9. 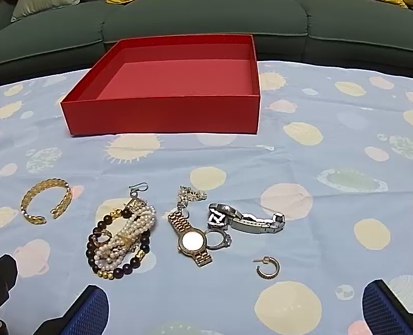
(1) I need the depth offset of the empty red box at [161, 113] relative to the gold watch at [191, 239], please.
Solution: around 11.0 centimeters
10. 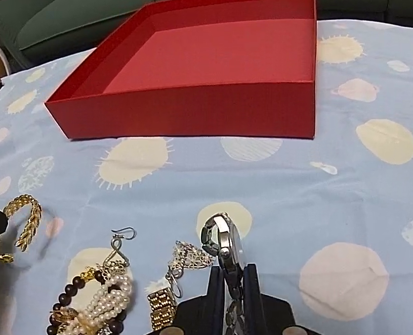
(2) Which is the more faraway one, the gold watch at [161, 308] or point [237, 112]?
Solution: point [237, 112]
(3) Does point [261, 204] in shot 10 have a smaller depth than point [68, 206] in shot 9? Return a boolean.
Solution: true
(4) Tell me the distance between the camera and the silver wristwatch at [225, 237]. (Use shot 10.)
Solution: around 12.0 centimeters
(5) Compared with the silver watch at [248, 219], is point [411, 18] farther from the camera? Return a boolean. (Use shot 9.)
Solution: true
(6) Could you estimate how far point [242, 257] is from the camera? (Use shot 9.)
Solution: around 23.3 centimeters
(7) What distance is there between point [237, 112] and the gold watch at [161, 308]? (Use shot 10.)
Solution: around 14.0 centimeters
